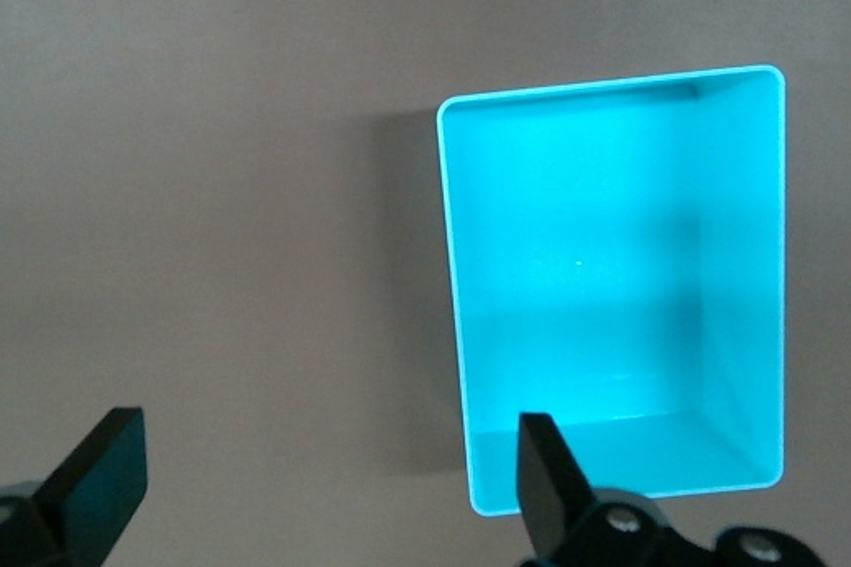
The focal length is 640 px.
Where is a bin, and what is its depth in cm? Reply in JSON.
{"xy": [613, 290], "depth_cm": 54.7}
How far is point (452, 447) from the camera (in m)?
0.57
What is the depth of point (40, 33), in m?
0.52
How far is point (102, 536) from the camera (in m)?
0.13
